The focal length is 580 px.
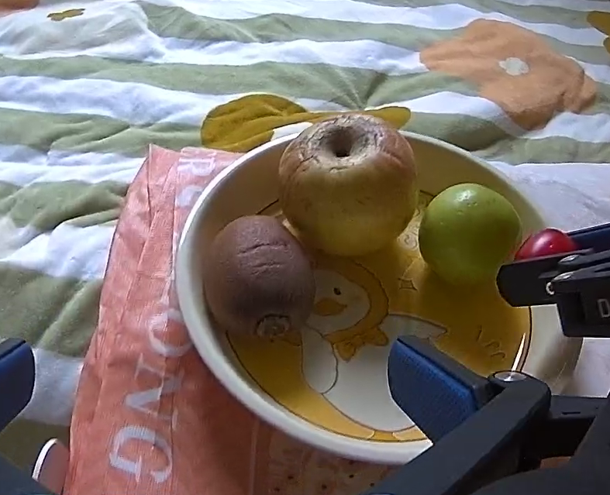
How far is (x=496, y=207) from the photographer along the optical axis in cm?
27.2

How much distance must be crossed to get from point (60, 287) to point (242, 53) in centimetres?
45.8

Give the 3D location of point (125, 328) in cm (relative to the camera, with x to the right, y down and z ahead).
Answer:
(-8.1, 3.8, 25.5)

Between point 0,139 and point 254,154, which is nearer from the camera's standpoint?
point 254,154

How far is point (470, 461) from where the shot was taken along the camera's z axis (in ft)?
0.254

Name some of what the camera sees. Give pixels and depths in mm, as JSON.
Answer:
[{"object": "brown kiwi", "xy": [258, 275], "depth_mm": 248}, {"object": "floral quilt", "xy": [67, 46], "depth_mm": 780}, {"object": "orange lettered cloth", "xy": [138, 317], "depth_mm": 259}, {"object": "cream bowl", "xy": [188, 248], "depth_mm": 262}, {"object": "green fruit", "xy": [470, 232], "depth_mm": 268}, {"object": "wrinkled yellow apple", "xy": [348, 189], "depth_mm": 263}]

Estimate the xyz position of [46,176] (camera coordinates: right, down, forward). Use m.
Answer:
(-0.289, -0.079, 0.601)

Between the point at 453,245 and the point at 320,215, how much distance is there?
0.215 feet

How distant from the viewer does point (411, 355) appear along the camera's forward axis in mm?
134

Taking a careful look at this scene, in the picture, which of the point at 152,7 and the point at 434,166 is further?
the point at 152,7

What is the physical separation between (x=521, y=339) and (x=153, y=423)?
180mm

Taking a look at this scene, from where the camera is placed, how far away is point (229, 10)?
0.863 metres

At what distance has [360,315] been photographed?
281mm

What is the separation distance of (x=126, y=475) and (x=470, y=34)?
86.5 cm

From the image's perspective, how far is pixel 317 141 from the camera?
278 mm

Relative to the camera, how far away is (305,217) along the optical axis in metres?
0.273

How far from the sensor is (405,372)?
0.136 m

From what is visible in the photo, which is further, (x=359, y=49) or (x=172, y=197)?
(x=359, y=49)
